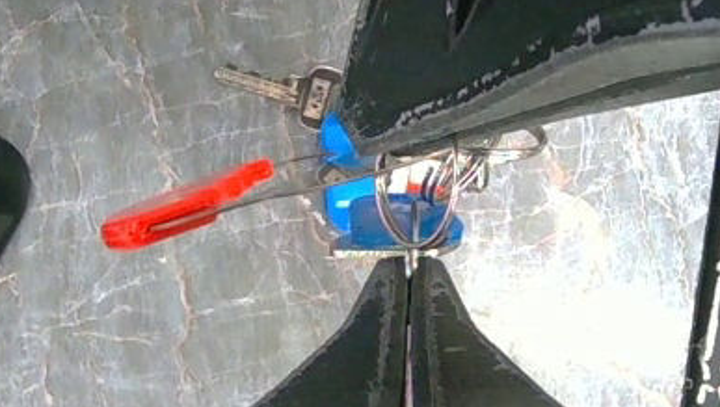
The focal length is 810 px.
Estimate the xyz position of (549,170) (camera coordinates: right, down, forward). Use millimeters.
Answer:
(75, -13, 311)

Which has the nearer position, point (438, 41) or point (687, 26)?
point (687, 26)

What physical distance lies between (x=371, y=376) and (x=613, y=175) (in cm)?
24.3

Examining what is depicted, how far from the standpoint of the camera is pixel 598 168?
31.1cm

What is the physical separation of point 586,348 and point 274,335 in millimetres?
124

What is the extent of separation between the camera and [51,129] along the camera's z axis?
0.307 metres

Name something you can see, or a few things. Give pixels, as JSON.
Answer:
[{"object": "keyring", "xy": [186, 209]}]

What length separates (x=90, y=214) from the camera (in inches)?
12.24

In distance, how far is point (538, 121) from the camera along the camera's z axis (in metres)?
0.113

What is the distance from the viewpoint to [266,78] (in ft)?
0.998

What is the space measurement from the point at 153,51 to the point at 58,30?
0.035 metres

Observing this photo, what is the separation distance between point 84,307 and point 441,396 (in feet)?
0.845

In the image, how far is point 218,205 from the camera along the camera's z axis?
0.303m

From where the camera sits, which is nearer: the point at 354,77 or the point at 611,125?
the point at 354,77

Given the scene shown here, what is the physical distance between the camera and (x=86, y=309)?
0.315m

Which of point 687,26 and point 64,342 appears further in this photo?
point 64,342

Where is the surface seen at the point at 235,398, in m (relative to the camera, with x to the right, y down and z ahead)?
(-0.048, 0.076, 0.320)

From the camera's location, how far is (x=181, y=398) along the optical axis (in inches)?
12.59
